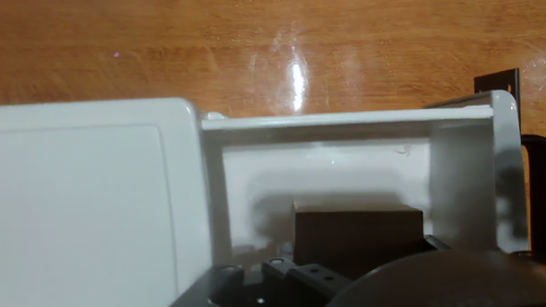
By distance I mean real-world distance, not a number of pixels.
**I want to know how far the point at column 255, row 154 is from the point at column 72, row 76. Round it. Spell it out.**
Eight inches.

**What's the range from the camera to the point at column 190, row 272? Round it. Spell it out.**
Seven inches.

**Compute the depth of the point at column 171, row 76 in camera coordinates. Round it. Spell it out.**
Fifteen inches.

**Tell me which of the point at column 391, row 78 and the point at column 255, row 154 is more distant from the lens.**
The point at column 391, row 78.

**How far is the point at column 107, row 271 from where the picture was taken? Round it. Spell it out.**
Seven inches.

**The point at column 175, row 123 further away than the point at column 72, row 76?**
No.

